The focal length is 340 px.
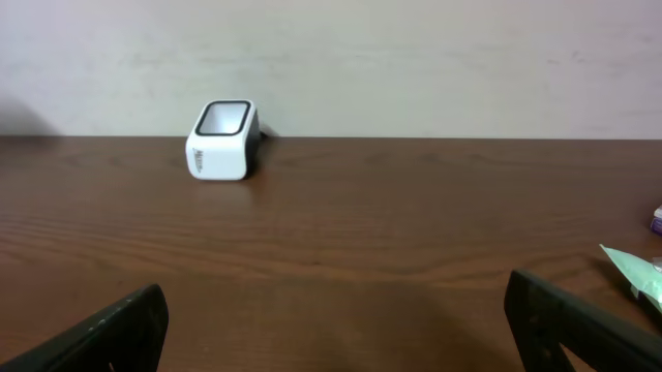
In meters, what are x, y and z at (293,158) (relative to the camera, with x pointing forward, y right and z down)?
(0.554, -0.057, -0.043)

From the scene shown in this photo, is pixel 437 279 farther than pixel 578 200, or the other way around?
pixel 578 200

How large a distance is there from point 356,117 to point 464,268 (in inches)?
13.43

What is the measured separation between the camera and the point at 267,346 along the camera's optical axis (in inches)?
10.47

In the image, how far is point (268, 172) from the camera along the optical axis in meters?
0.517

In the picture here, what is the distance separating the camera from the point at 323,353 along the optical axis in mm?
259

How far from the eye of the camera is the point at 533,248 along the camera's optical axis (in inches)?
13.84

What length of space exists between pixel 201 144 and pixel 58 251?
8.01 inches

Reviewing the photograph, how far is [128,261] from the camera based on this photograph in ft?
1.163

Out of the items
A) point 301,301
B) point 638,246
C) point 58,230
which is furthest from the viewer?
point 58,230

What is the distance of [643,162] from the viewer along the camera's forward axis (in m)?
0.503

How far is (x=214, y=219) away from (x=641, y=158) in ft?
2.091

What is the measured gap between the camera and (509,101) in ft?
1.833

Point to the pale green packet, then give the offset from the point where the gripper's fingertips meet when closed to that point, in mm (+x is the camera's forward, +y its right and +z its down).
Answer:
(636,271), offset (188, 262, 39)

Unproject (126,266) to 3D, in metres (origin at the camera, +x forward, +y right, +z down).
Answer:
(0.348, -0.210, 0.085)

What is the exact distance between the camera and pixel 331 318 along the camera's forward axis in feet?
0.938

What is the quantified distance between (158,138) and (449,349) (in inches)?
24.05

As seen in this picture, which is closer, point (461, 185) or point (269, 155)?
point (461, 185)
